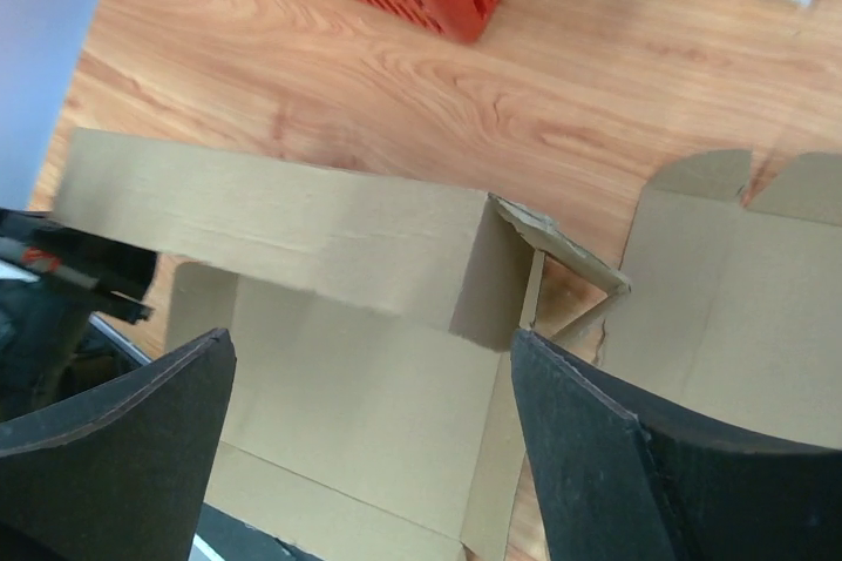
Turning the camera which way, right or left, would succeed in moving the cardboard at pixel (740, 329) toward the centre of the frame?
=> right
Suppose a robot must pull the cardboard at pixel (740, 329), not push it, so it ends up further off-centre in the image. Which side of the cardboard at pixel (740, 329) should the gripper hold, left or right?
=> right
